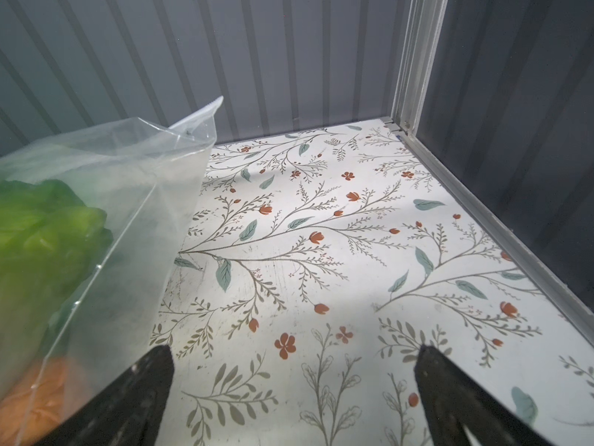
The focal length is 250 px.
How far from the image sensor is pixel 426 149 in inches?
17.15

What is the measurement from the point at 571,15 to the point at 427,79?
0.203 m

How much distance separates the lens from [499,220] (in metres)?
0.313

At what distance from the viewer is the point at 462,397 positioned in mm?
71

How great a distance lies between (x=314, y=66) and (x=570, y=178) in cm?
34.4

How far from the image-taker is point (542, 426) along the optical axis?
151 millimetres

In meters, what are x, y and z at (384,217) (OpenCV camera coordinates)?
(0.095, -0.006, 0.274)

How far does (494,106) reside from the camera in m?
0.296

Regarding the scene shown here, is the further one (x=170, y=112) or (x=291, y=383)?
(x=170, y=112)

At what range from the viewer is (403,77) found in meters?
0.426

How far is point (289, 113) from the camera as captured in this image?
445 millimetres

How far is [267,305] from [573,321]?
0.767 ft

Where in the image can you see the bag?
(136, 185)

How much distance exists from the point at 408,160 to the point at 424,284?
185mm

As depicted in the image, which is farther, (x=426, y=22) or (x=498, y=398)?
(x=426, y=22)

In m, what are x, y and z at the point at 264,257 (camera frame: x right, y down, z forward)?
(-0.033, 0.032, 0.252)

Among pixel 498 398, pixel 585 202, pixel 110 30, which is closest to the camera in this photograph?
pixel 498 398

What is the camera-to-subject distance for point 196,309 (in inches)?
8.72
